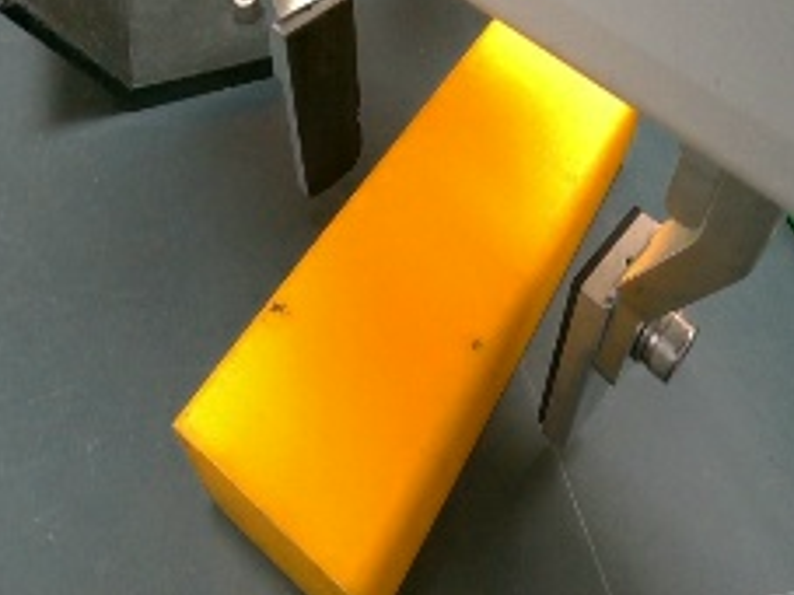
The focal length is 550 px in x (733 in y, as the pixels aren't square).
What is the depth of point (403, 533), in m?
0.106
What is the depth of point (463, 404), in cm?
11.6
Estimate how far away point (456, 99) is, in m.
0.154
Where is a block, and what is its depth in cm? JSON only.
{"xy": [337, 428], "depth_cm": 11.1}
